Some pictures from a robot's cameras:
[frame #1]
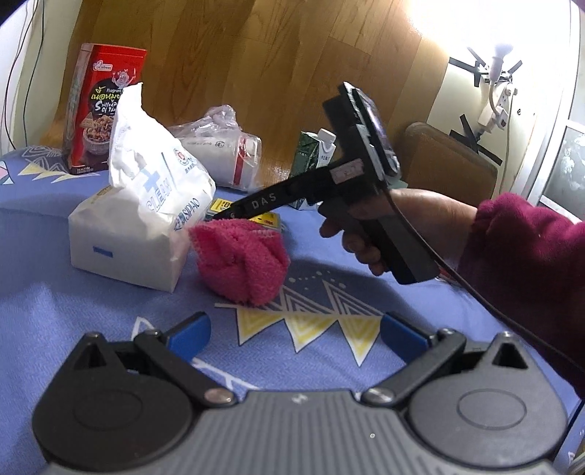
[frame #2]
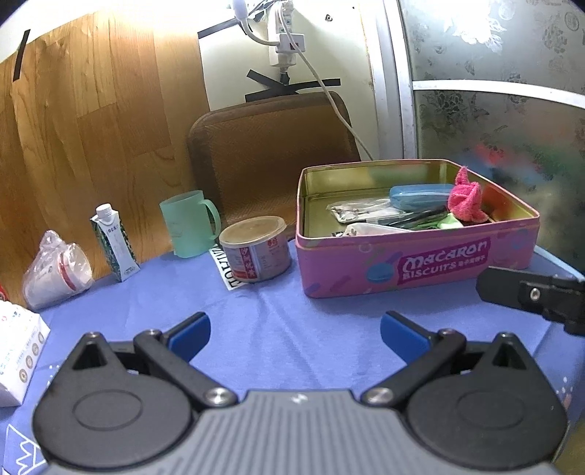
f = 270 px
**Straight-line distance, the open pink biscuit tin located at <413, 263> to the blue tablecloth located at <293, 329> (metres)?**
0.135

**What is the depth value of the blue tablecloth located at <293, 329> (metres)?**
0.249

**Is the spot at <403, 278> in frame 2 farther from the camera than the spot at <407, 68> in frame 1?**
No.

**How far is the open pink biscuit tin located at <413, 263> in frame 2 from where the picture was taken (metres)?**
0.257

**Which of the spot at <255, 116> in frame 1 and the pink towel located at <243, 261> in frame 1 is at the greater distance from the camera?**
spot at <255, 116> in frame 1

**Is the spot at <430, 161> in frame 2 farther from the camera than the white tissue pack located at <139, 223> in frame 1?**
Yes.

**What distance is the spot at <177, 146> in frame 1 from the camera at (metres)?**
0.230

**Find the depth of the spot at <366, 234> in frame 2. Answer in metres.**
0.251

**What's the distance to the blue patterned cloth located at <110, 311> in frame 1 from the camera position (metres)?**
0.138

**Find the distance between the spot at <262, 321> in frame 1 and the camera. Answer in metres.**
0.185

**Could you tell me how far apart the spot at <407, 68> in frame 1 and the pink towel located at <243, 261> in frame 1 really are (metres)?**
0.520

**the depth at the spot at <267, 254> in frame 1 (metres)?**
0.184

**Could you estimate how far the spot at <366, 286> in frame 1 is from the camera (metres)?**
0.275

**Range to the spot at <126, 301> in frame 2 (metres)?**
0.334

